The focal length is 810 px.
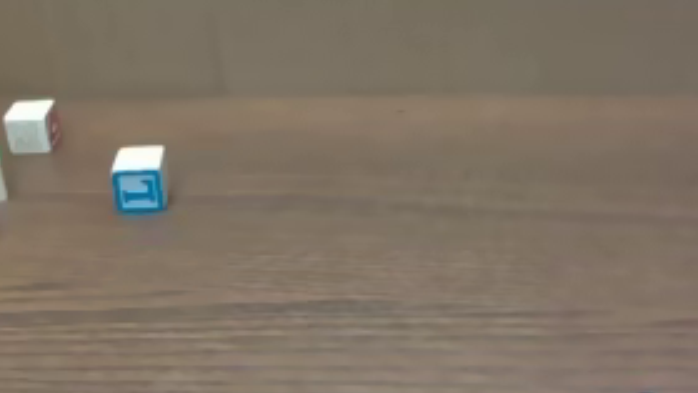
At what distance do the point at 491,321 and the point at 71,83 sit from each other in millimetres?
421

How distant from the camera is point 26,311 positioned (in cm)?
40.5

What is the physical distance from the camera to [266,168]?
532 mm

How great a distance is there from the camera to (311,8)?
1.979 feet

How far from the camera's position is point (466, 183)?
510mm

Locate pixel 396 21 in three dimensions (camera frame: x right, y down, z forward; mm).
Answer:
(33, -129, 603)

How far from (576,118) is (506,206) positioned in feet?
0.43

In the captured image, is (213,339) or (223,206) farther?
(223,206)

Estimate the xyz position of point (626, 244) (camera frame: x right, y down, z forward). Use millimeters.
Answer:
(141, 24, 452)

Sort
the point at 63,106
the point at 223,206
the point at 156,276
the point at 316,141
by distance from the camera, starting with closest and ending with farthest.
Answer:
the point at 156,276, the point at 223,206, the point at 316,141, the point at 63,106

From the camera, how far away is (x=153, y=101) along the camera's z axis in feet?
2.09

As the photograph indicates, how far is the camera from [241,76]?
0.64 meters

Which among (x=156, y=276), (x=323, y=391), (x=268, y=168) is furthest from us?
(x=268, y=168)

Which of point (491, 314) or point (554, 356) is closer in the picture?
point (554, 356)

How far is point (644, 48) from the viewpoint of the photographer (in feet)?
1.96

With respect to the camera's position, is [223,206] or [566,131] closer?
[223,206]

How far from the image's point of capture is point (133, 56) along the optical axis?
25.05 inches

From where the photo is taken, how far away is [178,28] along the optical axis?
2.034ft

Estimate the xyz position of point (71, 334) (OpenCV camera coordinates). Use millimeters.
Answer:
(-137, 68, 390)

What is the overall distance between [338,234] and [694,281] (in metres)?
0.18

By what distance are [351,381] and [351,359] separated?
0.01m

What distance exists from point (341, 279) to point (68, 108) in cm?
31.7

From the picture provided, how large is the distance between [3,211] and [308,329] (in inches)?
9.01
